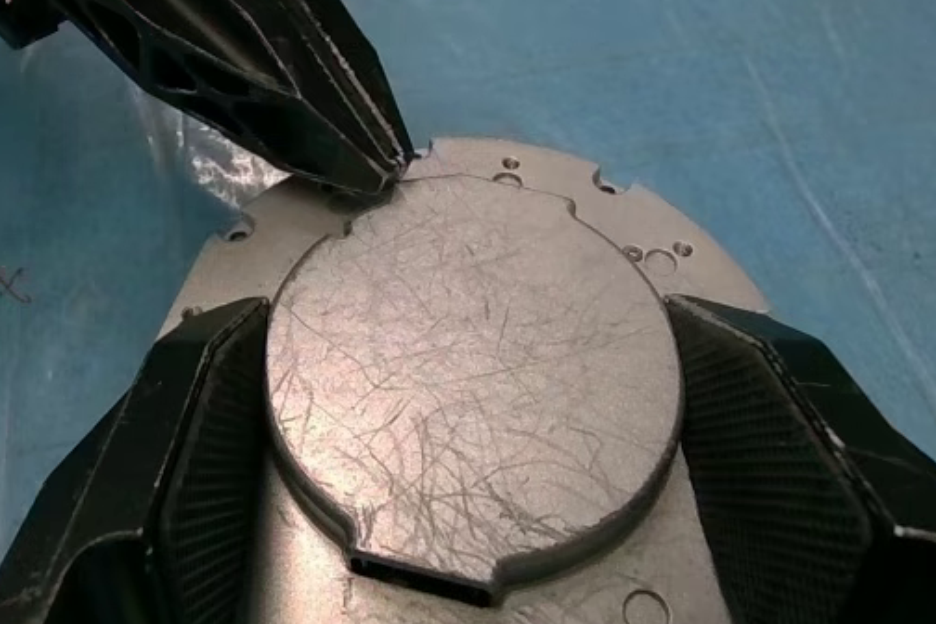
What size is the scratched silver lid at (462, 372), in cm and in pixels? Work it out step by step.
Physical size ≈ 5.4 cm
Opposite edges: (355, 221), (591, 552)
Size in the image = √((591 - 355)² + (552 - 221)²) = 407 px
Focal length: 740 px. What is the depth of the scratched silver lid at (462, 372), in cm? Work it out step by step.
Depth = focal length · physical size / size in the image = 740 · 5.4 / 407 = 9.8 cm
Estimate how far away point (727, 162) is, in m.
0.17
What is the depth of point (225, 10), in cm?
10.5
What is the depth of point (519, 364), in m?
0.09
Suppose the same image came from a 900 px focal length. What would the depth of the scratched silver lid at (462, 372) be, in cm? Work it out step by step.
Depth = focal length · physical size / size in the image = 900 · 5.4 / 407 = 11.9 cm
